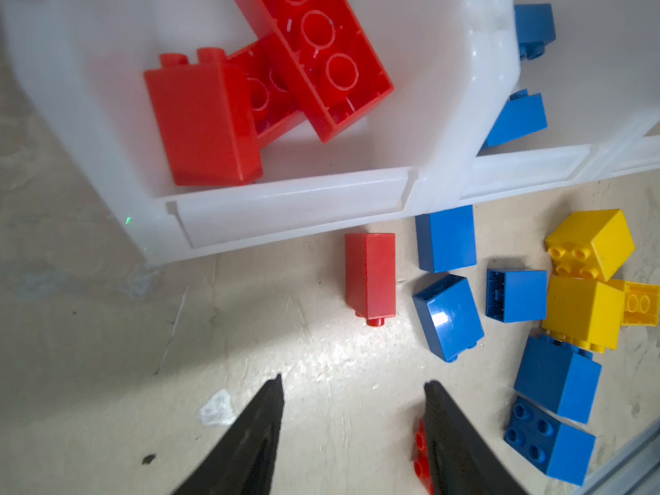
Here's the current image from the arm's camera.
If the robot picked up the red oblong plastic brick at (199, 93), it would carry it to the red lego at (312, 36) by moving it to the right in the frame.
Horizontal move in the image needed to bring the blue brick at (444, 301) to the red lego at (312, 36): left.
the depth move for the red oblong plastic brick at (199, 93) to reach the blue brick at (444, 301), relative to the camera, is farther
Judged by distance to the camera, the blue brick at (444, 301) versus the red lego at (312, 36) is farther.
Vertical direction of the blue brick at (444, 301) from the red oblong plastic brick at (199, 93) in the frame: down
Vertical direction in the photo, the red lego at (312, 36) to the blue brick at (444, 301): down.
